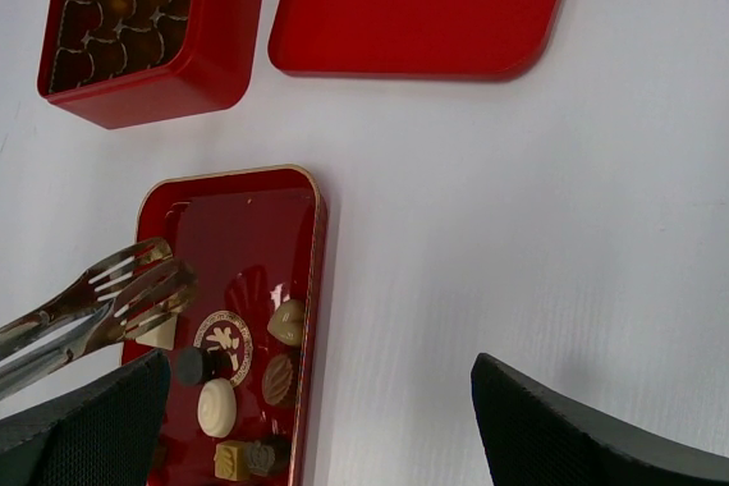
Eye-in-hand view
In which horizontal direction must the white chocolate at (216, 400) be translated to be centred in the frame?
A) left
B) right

B)

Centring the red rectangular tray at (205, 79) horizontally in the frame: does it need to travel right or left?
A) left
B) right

B)

